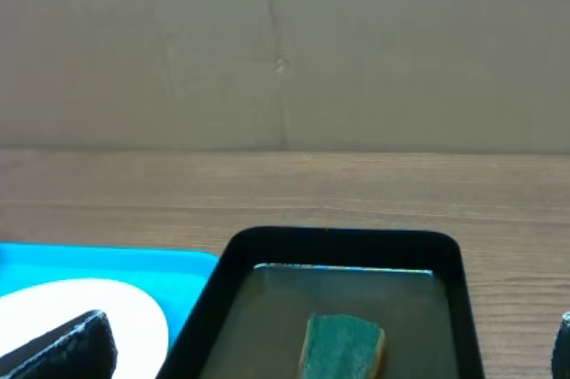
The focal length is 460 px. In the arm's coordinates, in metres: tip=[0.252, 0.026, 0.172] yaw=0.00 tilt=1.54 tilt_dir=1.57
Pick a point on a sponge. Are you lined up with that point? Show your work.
Sponge: at (338, 366)
Going straight down, the gripper lands: below the image
Offset right in the image ≈ -0.004 m
Offset up in the image ≈ 0.129 m
Image right, in the arm's axes = (cos(yaw), sin(yaw)) = (cos(0.00), sin(0.00)) = (1.000, 0.000)
Image up, in the arm's axes = (-sin(yaw), cos(yaw)) = (0.000, 1.000)
Move = offset right × image right + offset up × image up = -0.004 × (1.000, 0.000) + 0.129 × (0.000, 1.000) = (-0.004, 0.129) m
New position = tip + move = (0.252, 0.026) + (-0.004, 0.129) = (0.248, 0.155) m
Distance to move = √((-0.004)² + 0.129²) = 0.129 m
Lined up (within 0.02 m)? 0.129 ≥ 0.02, so no
